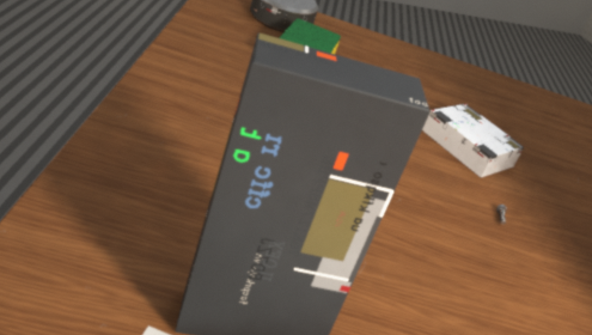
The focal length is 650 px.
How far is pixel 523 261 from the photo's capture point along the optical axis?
1.862ft

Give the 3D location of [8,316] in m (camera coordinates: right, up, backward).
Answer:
(-0.160, -0.083, -0.389)

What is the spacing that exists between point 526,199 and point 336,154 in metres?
0.392

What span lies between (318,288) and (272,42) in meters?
0.149

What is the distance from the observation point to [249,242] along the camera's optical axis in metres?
0.367

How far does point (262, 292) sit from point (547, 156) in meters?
0.490

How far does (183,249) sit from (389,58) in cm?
48.2

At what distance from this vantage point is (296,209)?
0.354 meters

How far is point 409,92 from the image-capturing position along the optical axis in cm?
32.7

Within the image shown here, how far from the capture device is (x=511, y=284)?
1.761ft

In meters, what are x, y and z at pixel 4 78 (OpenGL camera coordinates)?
(-0.864, 0.268, -2.010)

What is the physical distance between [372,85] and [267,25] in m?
0.520

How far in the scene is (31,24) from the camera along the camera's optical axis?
2311 mm

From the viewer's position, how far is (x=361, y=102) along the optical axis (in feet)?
1.035

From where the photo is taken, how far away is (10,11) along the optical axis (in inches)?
92.23

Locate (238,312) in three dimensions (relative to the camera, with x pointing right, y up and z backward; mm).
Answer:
(-33, -86, -399)

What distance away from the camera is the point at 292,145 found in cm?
33.1
